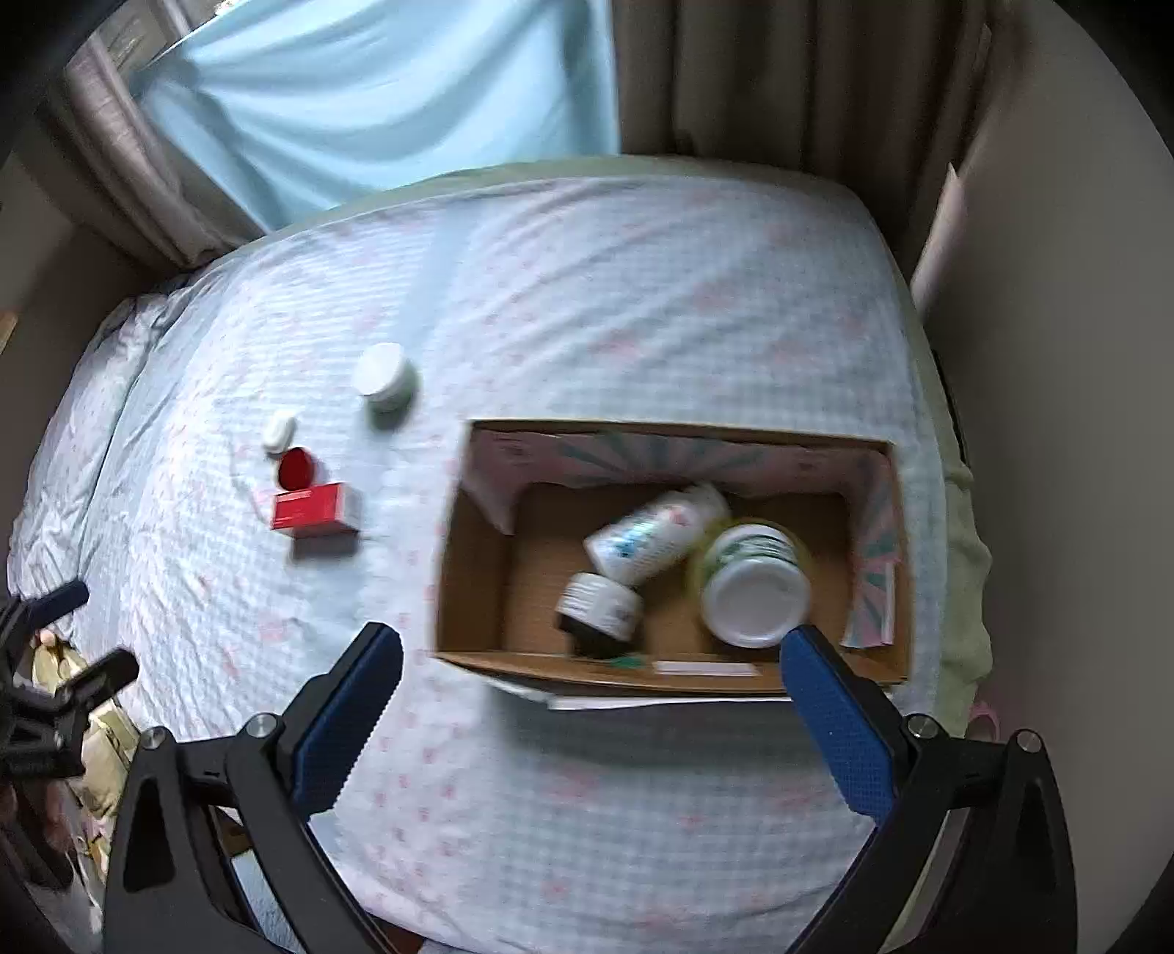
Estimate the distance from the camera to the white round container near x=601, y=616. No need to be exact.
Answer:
31 cm
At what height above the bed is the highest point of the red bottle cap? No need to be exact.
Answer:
3 cm
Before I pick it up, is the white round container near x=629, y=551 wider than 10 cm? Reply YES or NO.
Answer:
NO
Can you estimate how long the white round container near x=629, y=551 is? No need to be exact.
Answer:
11 cm
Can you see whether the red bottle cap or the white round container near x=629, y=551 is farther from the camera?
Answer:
the red bottle cap
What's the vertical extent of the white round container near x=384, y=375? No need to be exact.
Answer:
3 cm
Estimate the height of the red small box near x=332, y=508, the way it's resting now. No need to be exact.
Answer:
3 cm
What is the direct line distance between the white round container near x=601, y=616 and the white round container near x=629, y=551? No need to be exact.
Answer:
5 cm
